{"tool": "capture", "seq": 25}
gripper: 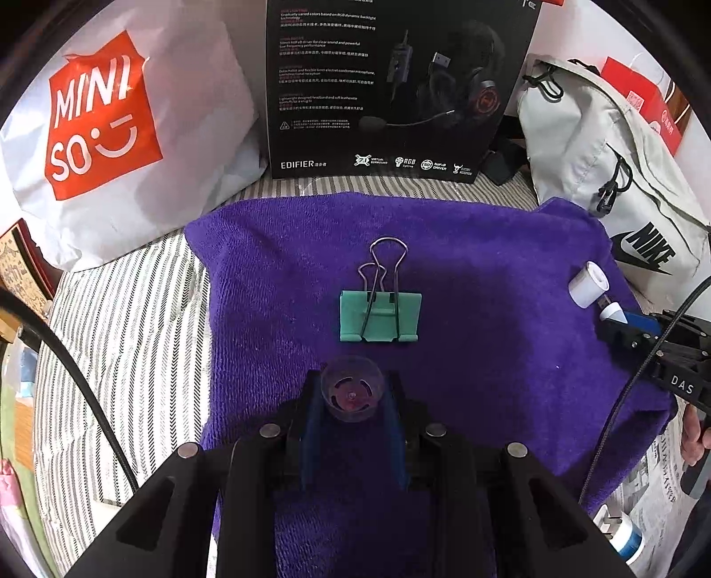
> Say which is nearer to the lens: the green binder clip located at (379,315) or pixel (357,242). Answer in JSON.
{"value": "green binder clip located at (379,315)"}
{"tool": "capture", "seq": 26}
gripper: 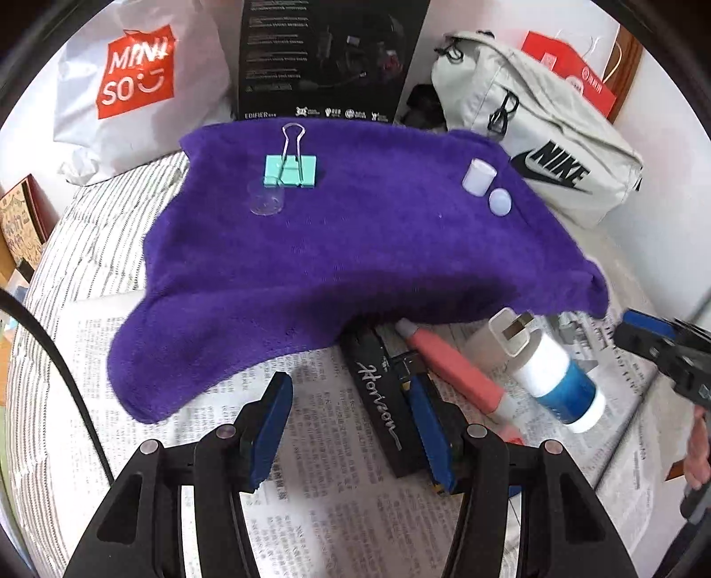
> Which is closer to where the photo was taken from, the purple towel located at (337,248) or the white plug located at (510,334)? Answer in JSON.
{"value": "white plug"}
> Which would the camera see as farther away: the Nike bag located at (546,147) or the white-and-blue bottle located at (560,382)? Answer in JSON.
{"value": "Nike bag"}
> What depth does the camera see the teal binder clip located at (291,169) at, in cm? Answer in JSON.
{"value_cm": 20}
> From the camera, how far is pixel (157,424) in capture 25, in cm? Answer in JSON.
{"value_cm": 11}
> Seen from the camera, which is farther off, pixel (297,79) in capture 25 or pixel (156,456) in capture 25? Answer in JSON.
{"value": "pixel (297,79) in capture 25"}
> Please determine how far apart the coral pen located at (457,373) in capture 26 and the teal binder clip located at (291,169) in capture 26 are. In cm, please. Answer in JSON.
{"value_cm": 19}
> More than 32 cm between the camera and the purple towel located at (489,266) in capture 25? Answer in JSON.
{"value": false}
